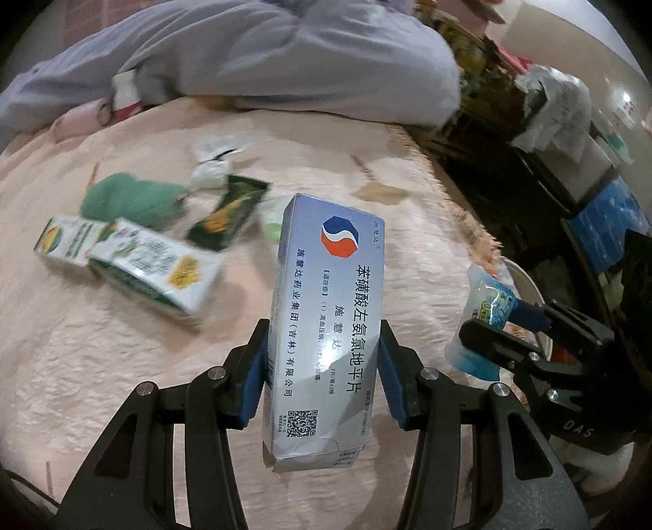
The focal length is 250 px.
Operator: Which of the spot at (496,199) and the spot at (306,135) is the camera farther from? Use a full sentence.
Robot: Looking at the spot at (496,199) and the spot at (306,135), the one further back is the spot at (496,199).
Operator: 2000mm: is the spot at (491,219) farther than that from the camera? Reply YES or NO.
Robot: NO.
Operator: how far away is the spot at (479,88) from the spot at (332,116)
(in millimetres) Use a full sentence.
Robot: Taking depth into account, the spot at (332,116) and the spot at (479,88) are 994mm apart.
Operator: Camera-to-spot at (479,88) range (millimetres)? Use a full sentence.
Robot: The camera is separated from the spot at (479,88) by 746mm.
